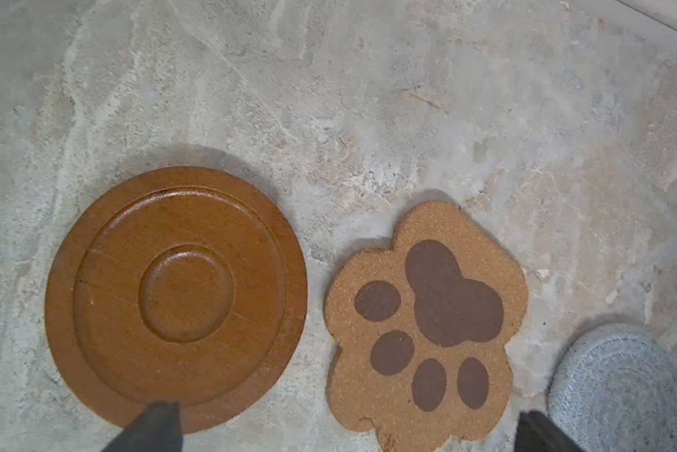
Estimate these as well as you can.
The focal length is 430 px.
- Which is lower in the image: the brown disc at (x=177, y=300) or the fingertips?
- In the image, the fingertips appear lower than the brown disc at (x=177, y=300).
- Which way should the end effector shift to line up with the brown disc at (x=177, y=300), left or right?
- From what I can see, left.
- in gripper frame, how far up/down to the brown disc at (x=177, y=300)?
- You'd move 5.0 centimetres down.
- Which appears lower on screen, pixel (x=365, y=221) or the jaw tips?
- In the photo, the jaw tips appear lower than pixel (x=365, y=221).
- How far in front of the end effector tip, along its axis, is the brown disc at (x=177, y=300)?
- 8.7 centimetres forward.
